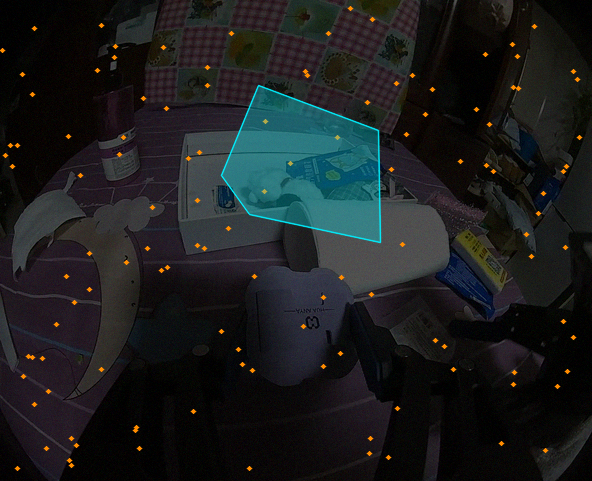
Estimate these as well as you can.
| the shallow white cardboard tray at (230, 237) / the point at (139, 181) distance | 18.1 cm |
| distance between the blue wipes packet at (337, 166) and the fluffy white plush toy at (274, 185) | 10.7 cm |
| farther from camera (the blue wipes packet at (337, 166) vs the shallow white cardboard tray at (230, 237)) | The blue wipes packet |
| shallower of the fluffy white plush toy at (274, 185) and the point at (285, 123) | The fluffy white plush toy at (274, 185) |
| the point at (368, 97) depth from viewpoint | 51.2 cm |
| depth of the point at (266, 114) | 51.1 cm |
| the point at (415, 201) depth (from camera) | 25.1 cm |
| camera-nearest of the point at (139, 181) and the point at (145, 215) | The point at (145, 215) |
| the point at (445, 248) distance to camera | 18.2 cm |
